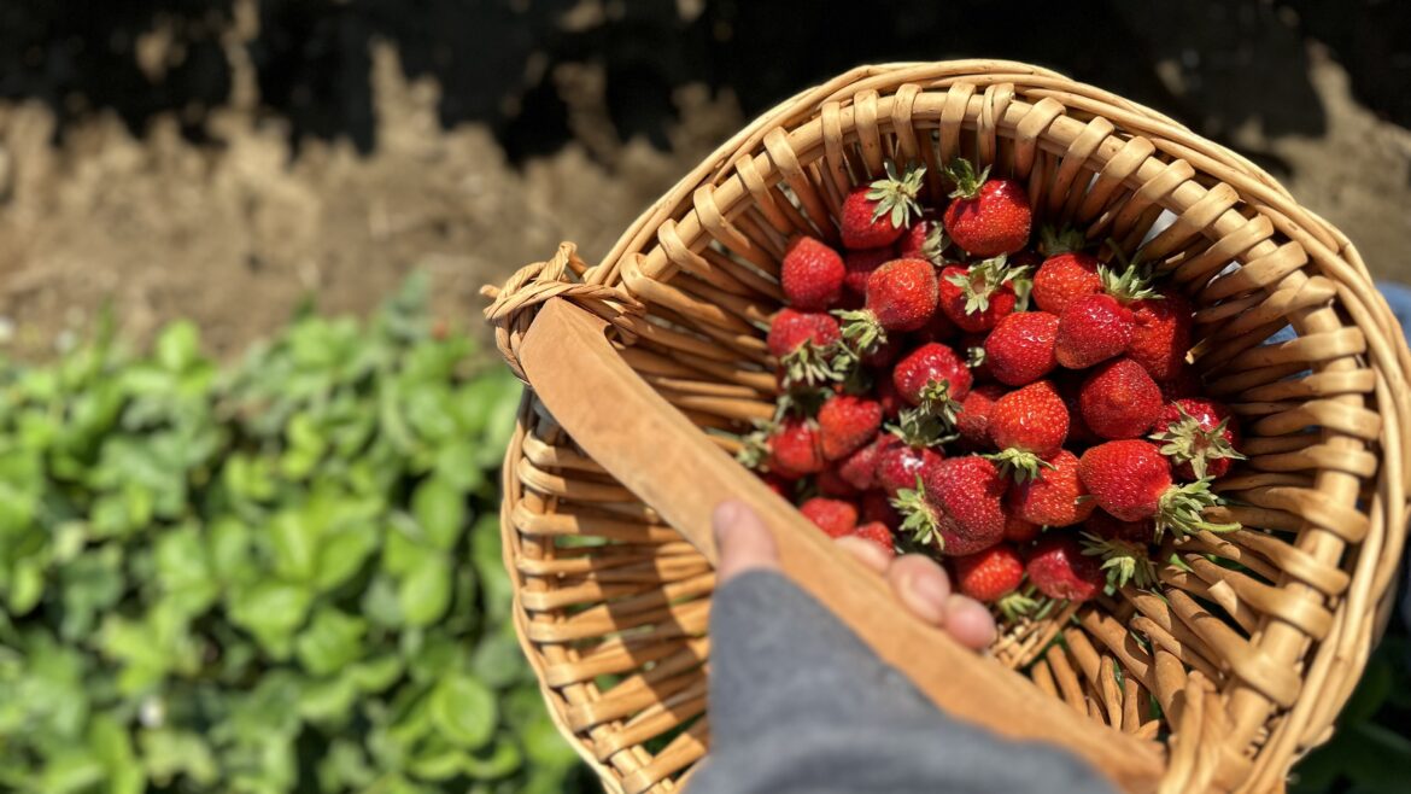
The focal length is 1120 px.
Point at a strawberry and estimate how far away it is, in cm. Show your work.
Position in the image: (1146, 488)
Endpoints: (1082, 455), (1236, 529)
Apparent span = √((1236 − 1082)² + (529 − 455)²) = 171 px
Physical span ≈ 5.4 cm
Distance = focal length × physical span ÷ apparent span = 1120 × 5.4 ÷ 171 = 35.4 cm
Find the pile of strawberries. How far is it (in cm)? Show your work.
Position in the image: (987, 397)
Endpoints: (783, 279), (1228, 529)
Apparent span = √((1228 − 783)² + (529 − 279)²) = 510 px
Physical span ≈ 17.7 cm
Distance = focal length × physical span ÷ apparent span = 1120 × 17.7 ÷ 510 = 38.9 cm
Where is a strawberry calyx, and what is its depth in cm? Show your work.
Position in the image: (1195, 443)
Endpoints: (1152, 435), (1243, 455)
Apparent span = √((1243 − 1152)² + (455 − 435)²) = 93 px
Physical span ≈ 3.0 cm
Distance = focal length × physical span ÷ apparent span = 1120 × 3.0 ÷ 93 = 36.1 cm
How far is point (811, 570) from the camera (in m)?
0.304
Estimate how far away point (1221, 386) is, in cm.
37.6
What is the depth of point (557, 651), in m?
0.410
